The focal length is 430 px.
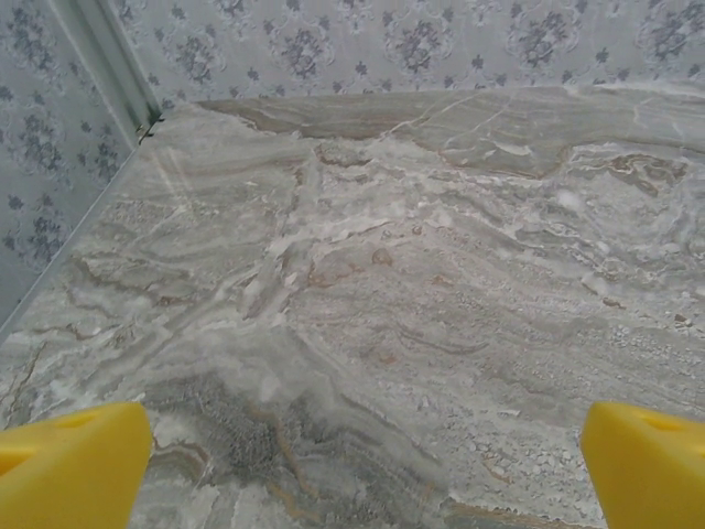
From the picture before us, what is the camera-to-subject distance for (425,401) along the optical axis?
8.63 inches

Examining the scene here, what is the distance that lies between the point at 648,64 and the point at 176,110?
0.474 metres

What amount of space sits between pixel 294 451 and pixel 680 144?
14.18 inches

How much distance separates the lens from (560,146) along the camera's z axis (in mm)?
348

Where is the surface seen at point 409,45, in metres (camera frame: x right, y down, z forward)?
(0.050, -0.215, 0.420)

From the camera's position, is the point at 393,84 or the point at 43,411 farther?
the point at 393,84

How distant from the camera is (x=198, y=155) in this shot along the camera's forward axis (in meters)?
0.391

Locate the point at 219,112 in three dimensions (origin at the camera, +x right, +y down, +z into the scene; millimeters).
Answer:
(-141, -156, 440)

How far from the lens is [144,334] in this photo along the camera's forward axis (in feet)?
0.869

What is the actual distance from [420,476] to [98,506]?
150mm

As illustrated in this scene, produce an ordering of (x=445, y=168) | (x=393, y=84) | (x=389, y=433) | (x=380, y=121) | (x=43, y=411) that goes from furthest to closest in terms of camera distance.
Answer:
(x=393, y=84) → (x=380, y=121) → (x=445, y=168) → (x=43, y=411) → (x=389, y=433)

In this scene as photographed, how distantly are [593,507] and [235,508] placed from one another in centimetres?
15.6

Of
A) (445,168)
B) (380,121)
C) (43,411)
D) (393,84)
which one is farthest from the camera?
(393,84)

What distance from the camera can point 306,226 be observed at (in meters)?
0.314

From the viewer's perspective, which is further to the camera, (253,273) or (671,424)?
(253,273)

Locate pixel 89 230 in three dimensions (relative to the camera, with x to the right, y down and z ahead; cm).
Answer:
(-21.0, -2.7, 33.5)

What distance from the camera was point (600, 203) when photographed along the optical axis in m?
0.301

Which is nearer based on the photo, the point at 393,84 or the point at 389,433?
the point at 389,433

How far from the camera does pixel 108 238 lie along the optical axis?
328 millimetres

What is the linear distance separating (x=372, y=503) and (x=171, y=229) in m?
0.241

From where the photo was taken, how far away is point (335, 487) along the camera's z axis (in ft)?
0.645

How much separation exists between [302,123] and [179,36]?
16.5 centimetres

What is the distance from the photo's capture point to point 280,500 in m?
0.195
